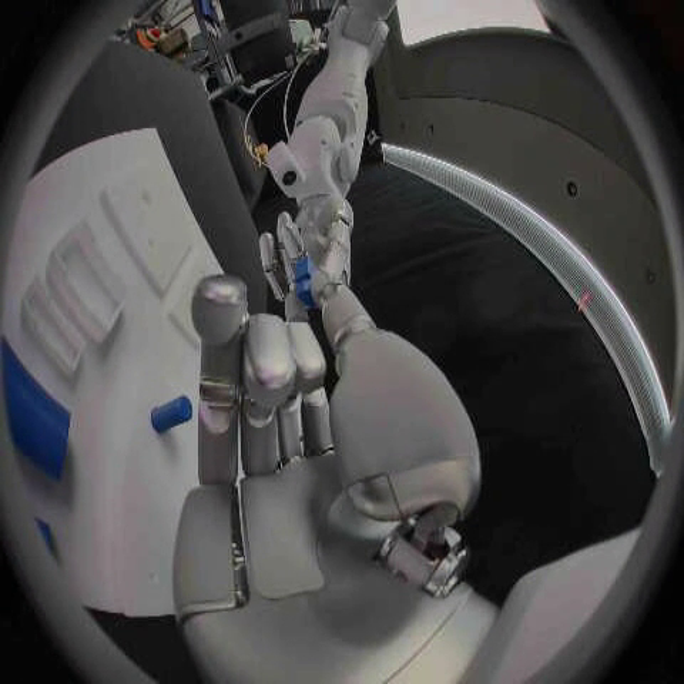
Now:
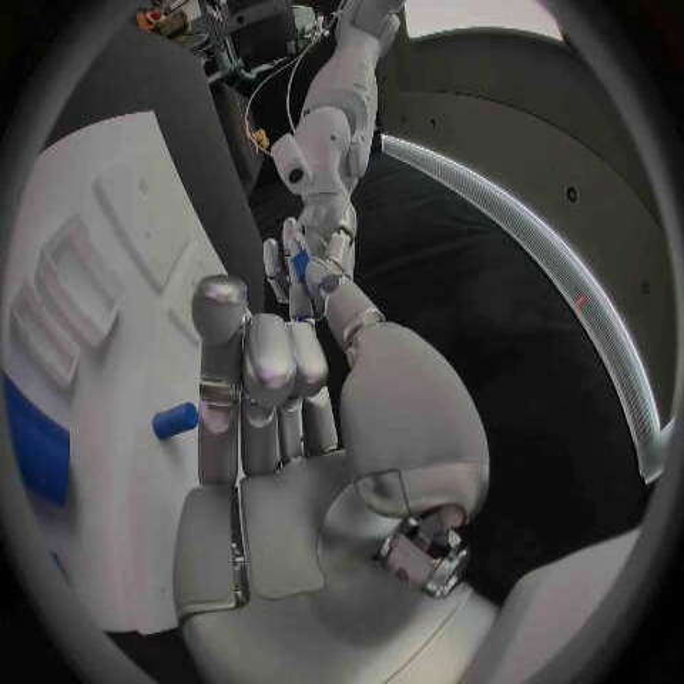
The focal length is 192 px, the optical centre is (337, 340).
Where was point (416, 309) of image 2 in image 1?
[418, 314]
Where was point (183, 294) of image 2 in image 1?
[184, 298]
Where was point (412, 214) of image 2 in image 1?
[412, 220]
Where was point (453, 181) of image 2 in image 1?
[452, 185]
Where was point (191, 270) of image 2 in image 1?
[193, 275]
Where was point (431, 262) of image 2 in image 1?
[431, 267]
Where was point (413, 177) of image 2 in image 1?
[413, 183]
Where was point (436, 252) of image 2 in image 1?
[437, 257]
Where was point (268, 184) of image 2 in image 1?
[271, 196]
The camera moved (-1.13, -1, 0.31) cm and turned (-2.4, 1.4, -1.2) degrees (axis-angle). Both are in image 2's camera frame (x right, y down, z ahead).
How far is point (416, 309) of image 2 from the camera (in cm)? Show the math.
In image 1: (418, 314)
Lens distortion: small
Corrected for the turn = (418, 314) rotated by (2.4, -1.4, 1.2) degrees = (414, 308)
Shift in x = 414 − 416 = -2 px, too small to triangulate
Estimated depth ≈ 88.4 cm
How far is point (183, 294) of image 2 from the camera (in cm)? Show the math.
In image 1: (184, 298)
Lens distortion: too large to triangulate
Estimated depth ≈ 18.1 cm
